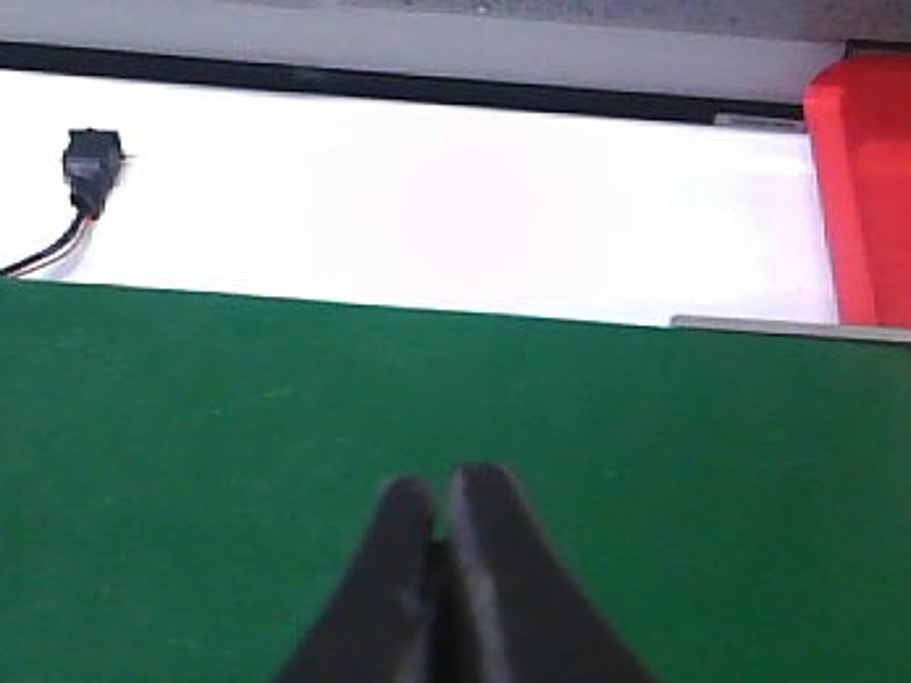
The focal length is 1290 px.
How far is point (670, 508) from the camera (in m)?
0.341
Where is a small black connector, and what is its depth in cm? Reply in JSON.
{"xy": [93, 158], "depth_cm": 51.9}
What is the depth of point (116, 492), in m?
0.346
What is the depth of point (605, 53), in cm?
54.1
